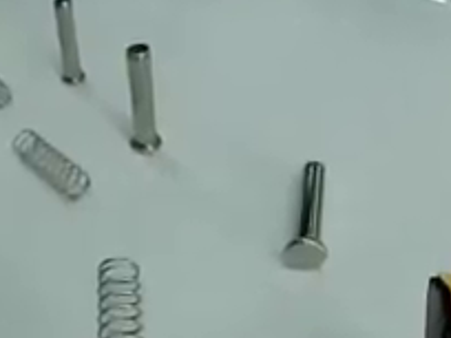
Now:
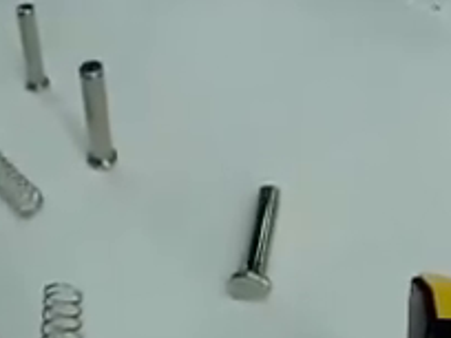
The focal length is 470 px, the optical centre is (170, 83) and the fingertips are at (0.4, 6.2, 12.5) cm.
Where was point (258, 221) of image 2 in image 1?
[306, 195]
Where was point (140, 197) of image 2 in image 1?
[185, 180]
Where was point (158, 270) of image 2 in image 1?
[210, 245]
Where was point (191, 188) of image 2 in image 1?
[235, 169]
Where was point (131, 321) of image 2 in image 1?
[187, 295]
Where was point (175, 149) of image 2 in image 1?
[217, 133]
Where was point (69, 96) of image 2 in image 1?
[106, 88]
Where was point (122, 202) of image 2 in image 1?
[168, 184]
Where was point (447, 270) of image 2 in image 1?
out of view
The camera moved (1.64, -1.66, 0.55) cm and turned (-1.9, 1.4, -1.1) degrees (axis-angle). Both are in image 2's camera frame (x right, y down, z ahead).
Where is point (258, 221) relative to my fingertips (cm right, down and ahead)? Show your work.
Match in image 1: (306, 195)
Lens distortion: small
Corrected for the turn = (306, 195) rotated by (1.9, -1.4, 1.1) degrees = (291, 180)
Shift in y = 180 - 221 = -41 px
Pixels from centre = 180 - 83 = 97 px
Depth = (focal length * move down - pixels from centre * move ahead) / shift = (470 * (-1.66) - 97 * 0.55) / (-41) = (-780.2 - 53.35) / (-41) = -833.55 / (-41) = 20.3 cm
Right of the camera ~ 4.0 cm
Down from the camera ~ 6.3 cm
From the fingertips = (right, down, depth) - fingertips = (4.0, 6.3, 20.3) - (0.4, 6.2, 12.5) = (3.6, 0.1, 7.8) cm
If I closed now, would that point be between the fingertips? no
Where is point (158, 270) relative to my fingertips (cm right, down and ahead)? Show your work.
Match in image 1: (210, 245)
Lens distortion: too large to triangulate
Estimated depth ~ 18.8 cm
Right of the camera ~ -0.5 cm
Down from the camera ~ 8.0 cm
From the fingertips = (right, down, depth) - fingertips = (-0.5, 8.0, 18.8) - (0.4, 6.2, 12.5) = (-0.9, 1.8, 6.3) cm
If I closed now, would that point be between the fingertips? no
